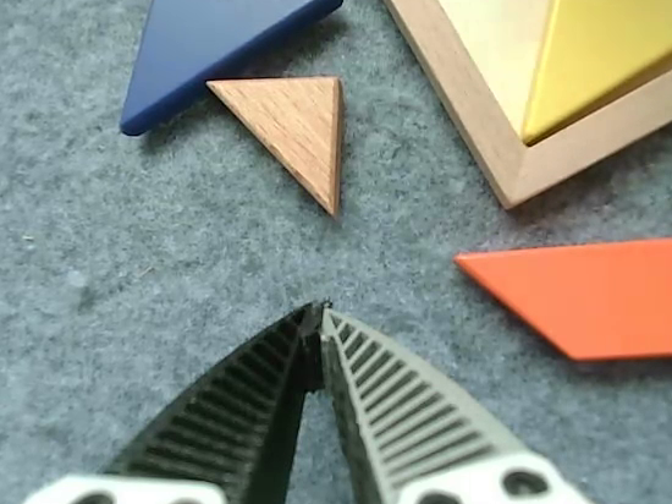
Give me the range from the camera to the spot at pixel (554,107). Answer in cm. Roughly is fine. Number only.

12

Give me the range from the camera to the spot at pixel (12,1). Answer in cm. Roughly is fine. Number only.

16

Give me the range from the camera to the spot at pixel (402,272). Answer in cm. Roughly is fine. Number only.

14

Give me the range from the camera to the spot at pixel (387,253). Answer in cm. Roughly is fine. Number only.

14

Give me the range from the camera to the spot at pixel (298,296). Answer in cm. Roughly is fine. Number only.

14

